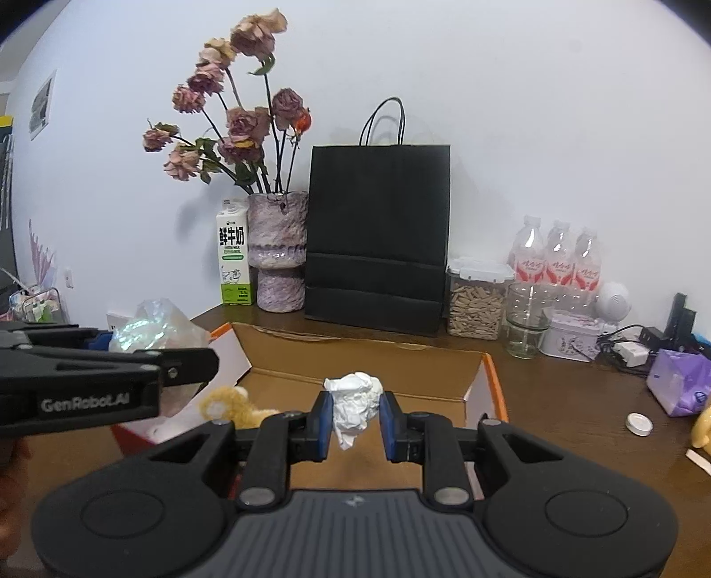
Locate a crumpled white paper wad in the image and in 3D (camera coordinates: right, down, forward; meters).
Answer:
(354, 401), at (-0.001, 0.036, 0.145)

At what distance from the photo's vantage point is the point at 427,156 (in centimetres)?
47.1

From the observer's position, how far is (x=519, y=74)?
1.466 feet

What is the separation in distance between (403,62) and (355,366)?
588mm

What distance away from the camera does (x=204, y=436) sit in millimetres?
79

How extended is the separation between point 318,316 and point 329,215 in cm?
19.0

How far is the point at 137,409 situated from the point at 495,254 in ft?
2.072

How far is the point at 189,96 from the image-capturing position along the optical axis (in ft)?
1.491

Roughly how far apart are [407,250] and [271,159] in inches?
12.69

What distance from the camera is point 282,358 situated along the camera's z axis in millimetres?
419

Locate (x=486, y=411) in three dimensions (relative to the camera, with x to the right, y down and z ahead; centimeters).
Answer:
(12.3, 8.5, 28.8)

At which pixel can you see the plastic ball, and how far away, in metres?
[152,327], 0.150 metres

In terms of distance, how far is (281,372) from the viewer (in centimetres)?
42.7

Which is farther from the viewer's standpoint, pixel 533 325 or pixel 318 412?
pixel 533 325

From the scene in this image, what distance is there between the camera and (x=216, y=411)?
267 mm

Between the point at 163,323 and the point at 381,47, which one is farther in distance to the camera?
the point at 381,47

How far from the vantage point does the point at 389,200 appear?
20.50 inches

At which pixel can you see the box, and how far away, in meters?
(485,383), 0.320 meters

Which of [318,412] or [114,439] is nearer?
[318,412]

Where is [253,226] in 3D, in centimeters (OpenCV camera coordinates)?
(-20.0, -18.4, 60.1)
